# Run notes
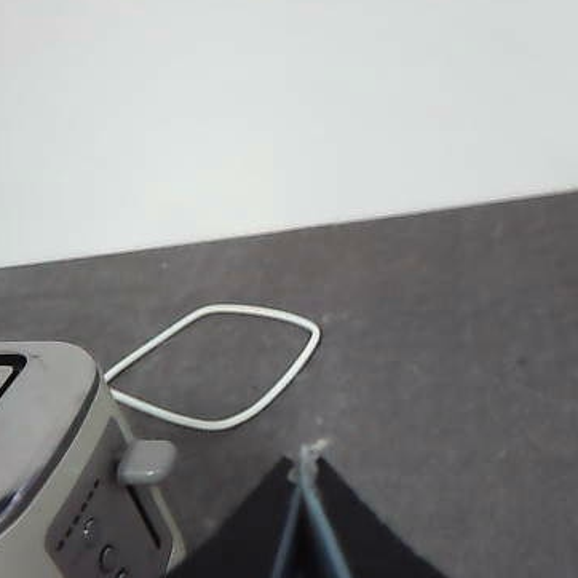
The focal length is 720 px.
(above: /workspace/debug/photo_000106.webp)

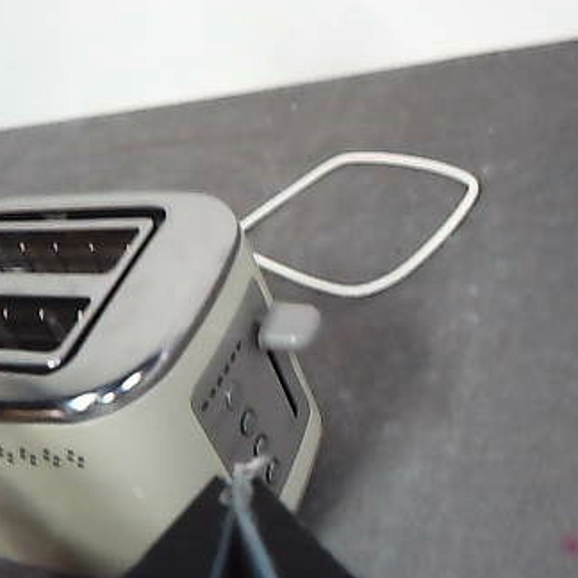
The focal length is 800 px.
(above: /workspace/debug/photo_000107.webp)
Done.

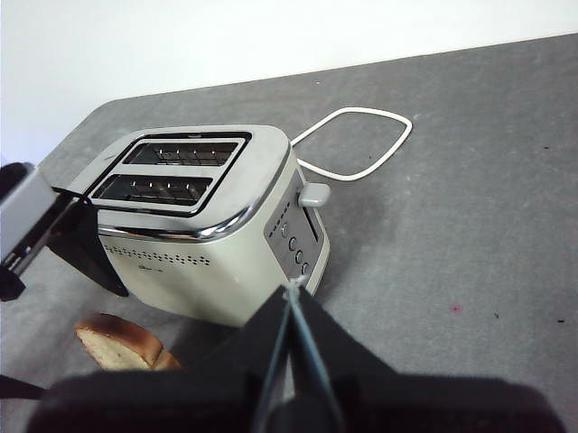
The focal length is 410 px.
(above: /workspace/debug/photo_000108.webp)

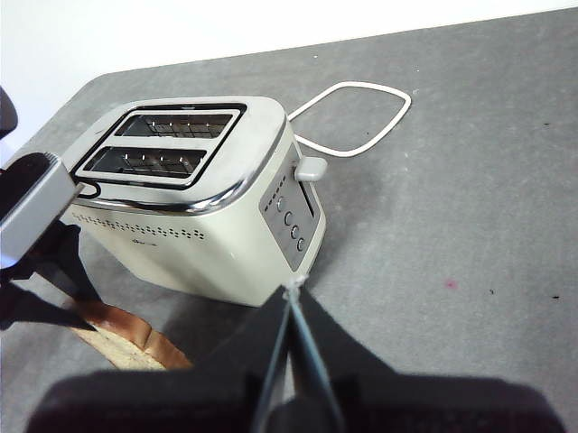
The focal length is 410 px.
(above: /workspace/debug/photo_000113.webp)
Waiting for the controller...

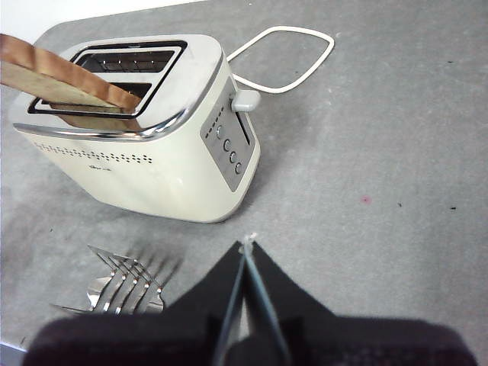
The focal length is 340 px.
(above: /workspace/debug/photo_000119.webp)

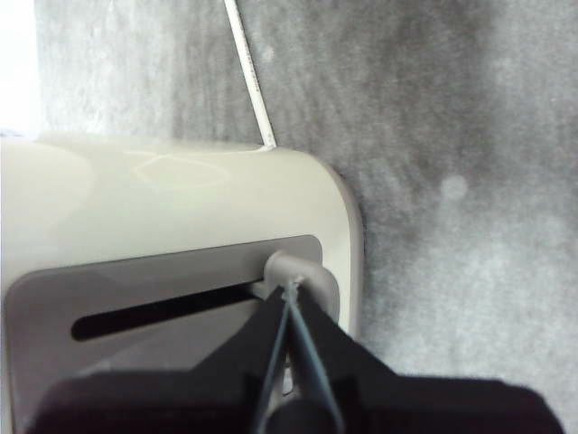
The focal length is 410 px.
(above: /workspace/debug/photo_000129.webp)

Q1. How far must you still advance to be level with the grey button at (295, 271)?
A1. Something like 21 millimetres.

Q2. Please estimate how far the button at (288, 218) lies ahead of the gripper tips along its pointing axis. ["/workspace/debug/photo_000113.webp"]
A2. 244 millimetres forward.

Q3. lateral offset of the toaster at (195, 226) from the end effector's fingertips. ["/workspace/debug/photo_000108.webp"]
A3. 81 millimetres left, more or less.

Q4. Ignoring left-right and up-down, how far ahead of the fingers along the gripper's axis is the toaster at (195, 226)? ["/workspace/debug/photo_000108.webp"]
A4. 191 millimetres.

